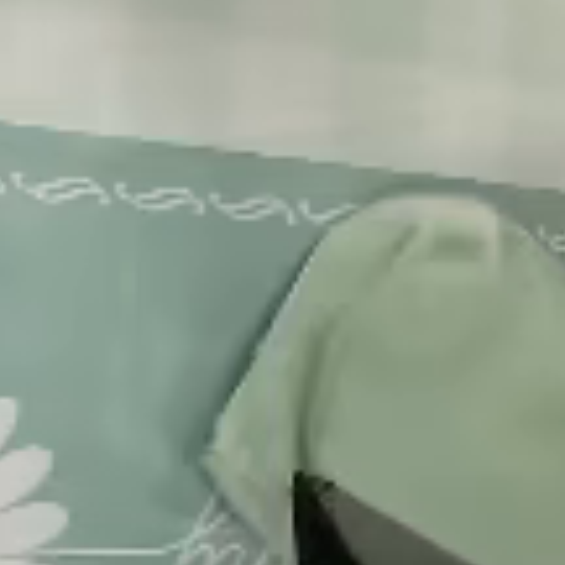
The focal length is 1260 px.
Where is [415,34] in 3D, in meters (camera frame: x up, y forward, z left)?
(0.089, 0.462, -0.047)

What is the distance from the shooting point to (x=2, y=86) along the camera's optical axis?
0.381m

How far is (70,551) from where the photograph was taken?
38.1 centimetres

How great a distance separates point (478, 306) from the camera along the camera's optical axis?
468 millimetres

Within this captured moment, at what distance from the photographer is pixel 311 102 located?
43.8cm

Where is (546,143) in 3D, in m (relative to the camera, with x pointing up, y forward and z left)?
(0.052, 0.490, -0.099)

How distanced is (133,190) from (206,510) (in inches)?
4.18

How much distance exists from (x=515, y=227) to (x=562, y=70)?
0.066 metres

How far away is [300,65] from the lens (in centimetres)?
43.6

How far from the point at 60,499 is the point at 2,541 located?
2.2 cm

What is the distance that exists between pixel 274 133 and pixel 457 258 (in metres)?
0.086

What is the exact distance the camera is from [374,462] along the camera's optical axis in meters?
0.440

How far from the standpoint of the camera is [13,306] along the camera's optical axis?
37.8 centimetres

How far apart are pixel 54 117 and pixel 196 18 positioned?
0.062 m

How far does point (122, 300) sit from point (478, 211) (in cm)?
14.6

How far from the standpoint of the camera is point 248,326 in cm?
42.0

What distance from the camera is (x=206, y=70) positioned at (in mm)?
417

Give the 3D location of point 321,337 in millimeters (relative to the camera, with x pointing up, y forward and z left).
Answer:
(-19, 434, -13)
